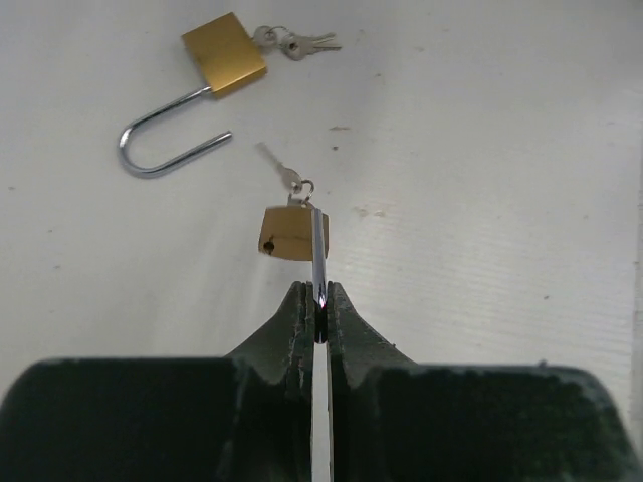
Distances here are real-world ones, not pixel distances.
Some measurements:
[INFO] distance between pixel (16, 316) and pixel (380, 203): 25.7 cm
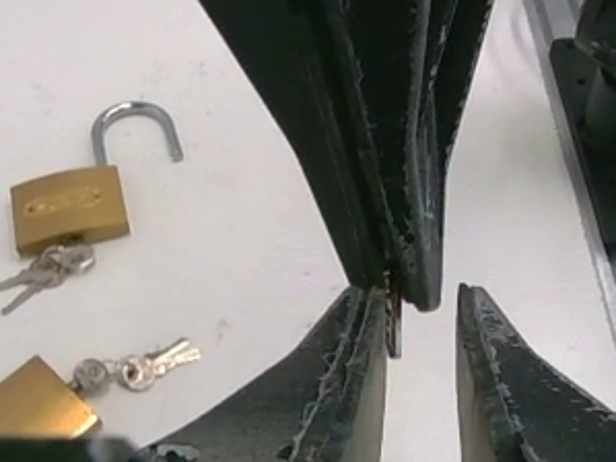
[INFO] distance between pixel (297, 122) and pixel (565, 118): 49.0 cm
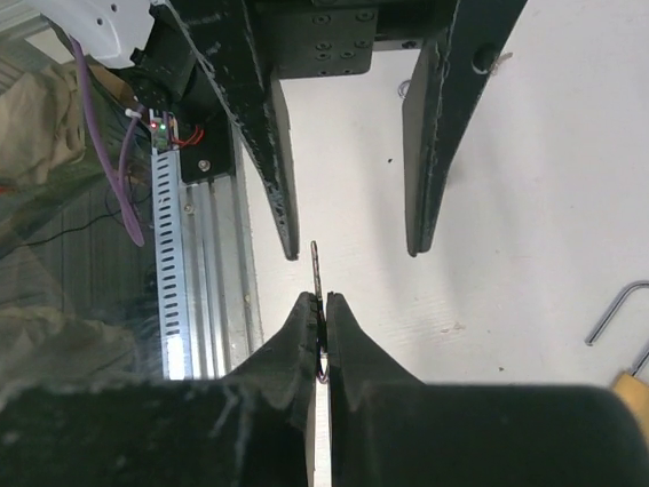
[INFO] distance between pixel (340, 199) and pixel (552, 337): 24.8 cm
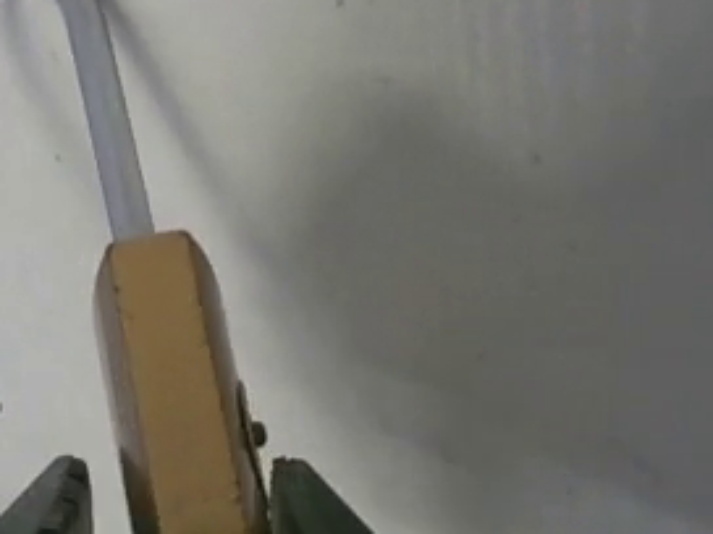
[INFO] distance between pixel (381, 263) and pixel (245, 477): 3.9 cm
